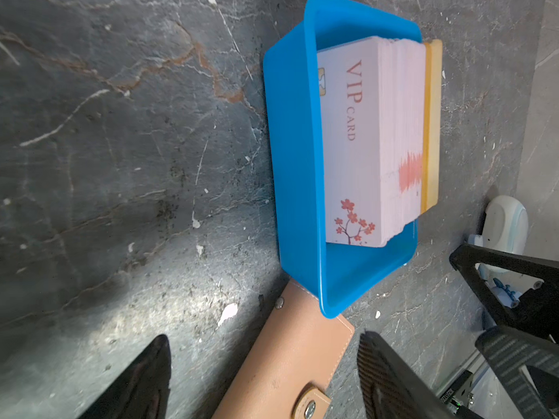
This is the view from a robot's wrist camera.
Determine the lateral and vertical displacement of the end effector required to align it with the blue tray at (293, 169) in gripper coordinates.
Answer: 0.012 m to the right, 0.043 m up
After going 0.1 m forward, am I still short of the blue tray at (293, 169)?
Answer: No
